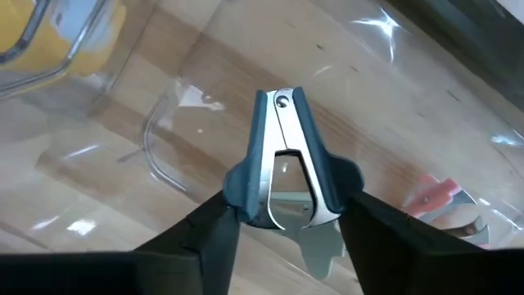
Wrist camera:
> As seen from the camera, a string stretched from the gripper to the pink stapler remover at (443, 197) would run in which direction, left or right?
right
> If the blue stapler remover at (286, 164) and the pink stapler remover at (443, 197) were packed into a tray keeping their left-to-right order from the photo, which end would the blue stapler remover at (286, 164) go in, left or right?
left
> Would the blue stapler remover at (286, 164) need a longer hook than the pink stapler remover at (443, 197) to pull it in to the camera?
no
